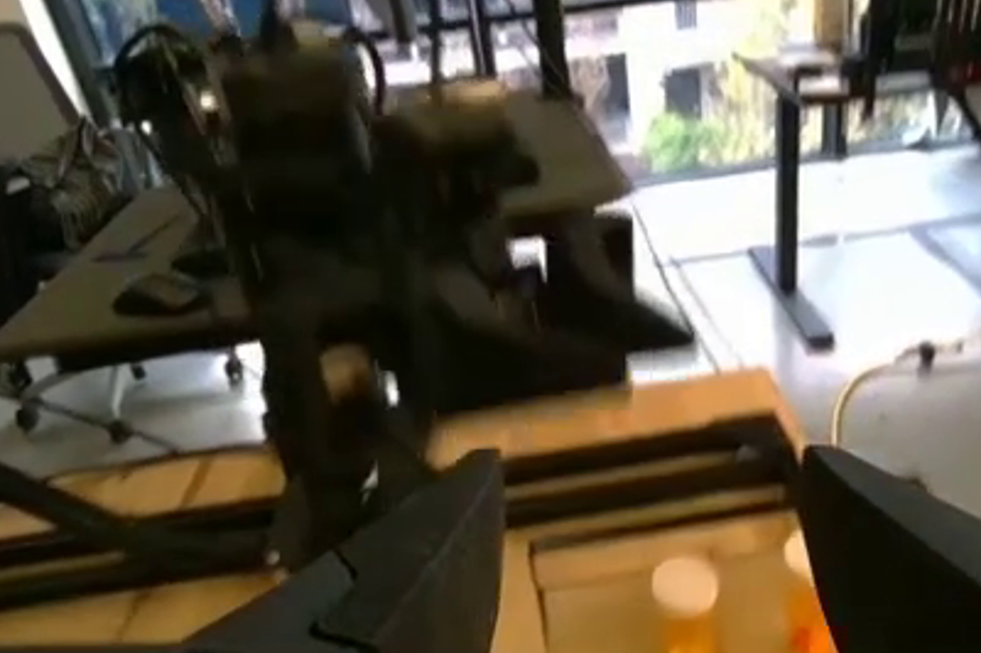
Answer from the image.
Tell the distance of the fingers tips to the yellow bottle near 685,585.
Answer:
I'd put it at 228 mm.
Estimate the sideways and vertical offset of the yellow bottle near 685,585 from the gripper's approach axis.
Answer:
Move the gripper 28 mm to the right and 149 mm down.
